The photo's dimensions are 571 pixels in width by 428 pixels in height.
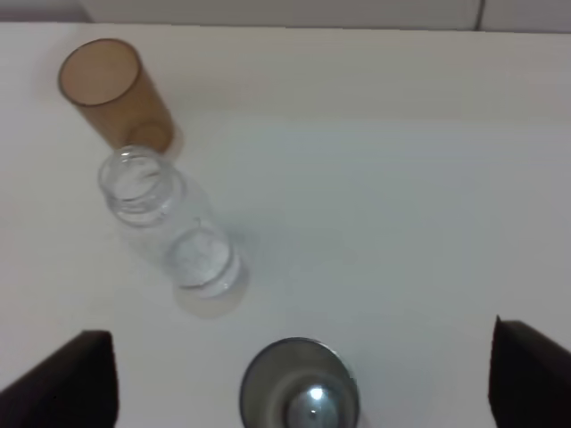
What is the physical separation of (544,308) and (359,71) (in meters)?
0.27

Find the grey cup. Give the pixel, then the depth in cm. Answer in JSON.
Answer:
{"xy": [299, 396], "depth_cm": 37.1}

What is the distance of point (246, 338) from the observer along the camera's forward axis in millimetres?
422

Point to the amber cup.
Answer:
(117, 94)

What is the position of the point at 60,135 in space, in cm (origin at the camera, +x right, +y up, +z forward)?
(-21.3, 7.5, 51.5)

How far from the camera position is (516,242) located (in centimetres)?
43.6

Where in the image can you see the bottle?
(165, 218)

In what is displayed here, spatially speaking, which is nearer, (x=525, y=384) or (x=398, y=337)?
(x=525, y=384)

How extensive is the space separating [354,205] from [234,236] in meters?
0.11

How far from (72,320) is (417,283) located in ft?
0.91

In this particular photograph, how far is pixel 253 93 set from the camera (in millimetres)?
525

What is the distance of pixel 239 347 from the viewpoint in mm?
419

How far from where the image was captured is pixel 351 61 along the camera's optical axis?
53.2 centimetres

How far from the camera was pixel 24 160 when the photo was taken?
0.51 m

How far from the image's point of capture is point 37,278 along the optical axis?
45.6cm

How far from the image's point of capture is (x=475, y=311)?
414mm

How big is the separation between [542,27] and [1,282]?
54.2 cm

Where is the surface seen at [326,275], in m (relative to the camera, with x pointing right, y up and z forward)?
(0.031, -0.048, 0.438)

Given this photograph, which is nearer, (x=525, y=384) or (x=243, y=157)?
(x=525, y=384)
